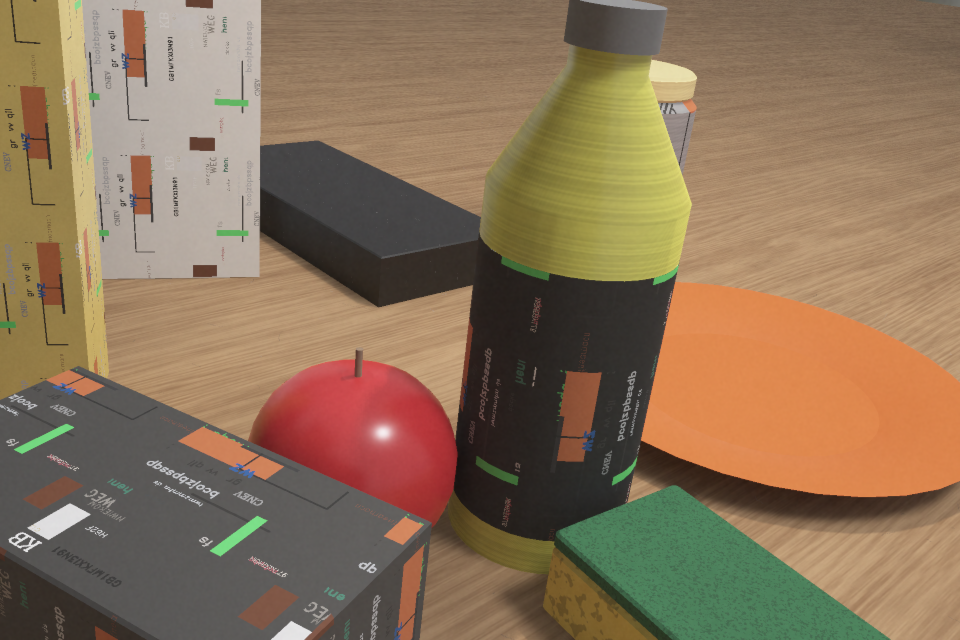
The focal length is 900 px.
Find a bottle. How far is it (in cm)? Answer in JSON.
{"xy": [569, 295], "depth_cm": 28.1}
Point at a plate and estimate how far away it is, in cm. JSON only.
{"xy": [800, 397], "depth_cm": 46.5}
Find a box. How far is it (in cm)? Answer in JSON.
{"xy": [364, 224], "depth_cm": 55.0}
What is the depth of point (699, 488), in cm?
38.7
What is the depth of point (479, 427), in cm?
31.6
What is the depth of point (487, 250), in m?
0.296
